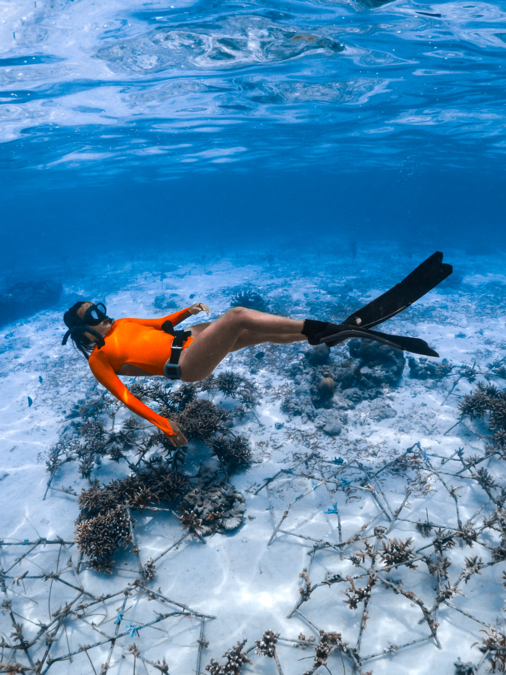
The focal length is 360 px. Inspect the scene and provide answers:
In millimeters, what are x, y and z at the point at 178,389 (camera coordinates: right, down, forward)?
(-1777, 1266, 8818)

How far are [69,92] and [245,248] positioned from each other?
32156 millimetres

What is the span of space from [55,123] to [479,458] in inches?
946

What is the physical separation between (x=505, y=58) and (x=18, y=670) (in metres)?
21.1

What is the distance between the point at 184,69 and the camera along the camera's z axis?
47.7 feet

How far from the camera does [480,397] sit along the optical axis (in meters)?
7.56

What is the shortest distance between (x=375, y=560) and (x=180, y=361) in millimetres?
3796

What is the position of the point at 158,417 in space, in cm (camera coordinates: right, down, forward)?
(-114, 98, 446)

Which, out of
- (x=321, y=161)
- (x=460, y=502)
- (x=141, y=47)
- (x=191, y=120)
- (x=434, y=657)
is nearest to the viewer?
(x=434, y=657)

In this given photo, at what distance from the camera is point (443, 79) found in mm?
15347

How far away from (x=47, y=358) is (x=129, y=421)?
30.8 ft

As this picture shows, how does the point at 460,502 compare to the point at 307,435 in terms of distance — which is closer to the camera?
the point at 460,502

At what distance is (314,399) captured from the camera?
8.89 metres

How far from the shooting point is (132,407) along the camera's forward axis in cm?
450

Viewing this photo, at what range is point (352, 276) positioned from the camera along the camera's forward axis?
24.7m

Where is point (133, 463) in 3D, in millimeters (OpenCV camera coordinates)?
(-2346, 2491, 7240)

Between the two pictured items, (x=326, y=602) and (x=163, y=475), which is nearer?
(x=326, y=602)

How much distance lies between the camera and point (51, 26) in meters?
11.1

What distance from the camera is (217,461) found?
7.07 m

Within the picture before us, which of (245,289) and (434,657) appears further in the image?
(245,289)

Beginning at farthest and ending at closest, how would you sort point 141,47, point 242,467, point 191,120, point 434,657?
point 191,120 > point 141,47 > point 242,467 > point 434,657

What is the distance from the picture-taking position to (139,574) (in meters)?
5.19

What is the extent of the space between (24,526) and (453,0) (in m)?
17.1
